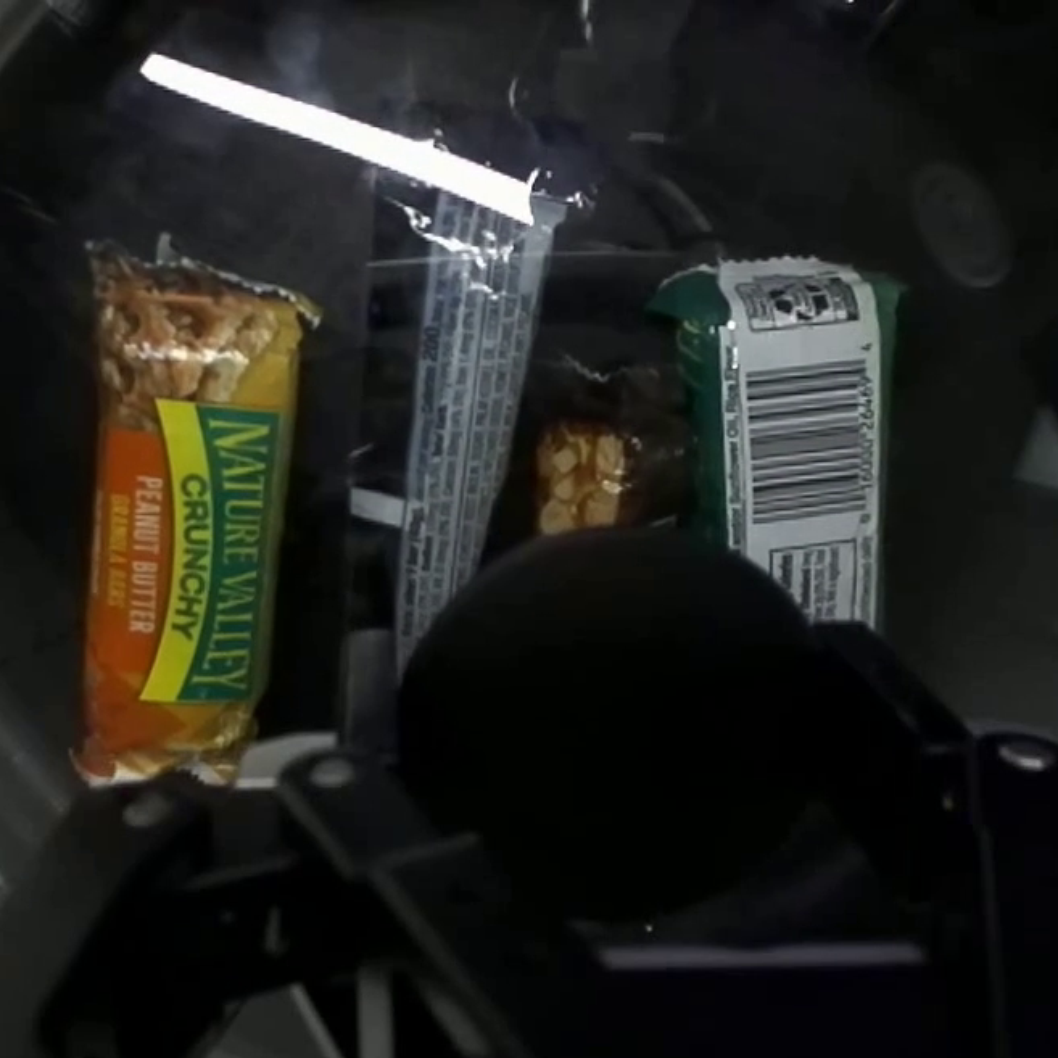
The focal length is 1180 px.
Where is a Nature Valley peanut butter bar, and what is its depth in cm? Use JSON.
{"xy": [197, 332], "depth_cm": 23.6}
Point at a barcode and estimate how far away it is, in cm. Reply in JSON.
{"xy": [805, 424], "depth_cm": 24.4}
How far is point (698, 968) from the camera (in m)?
0.09
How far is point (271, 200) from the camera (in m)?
0.25
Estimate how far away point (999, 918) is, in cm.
8.8
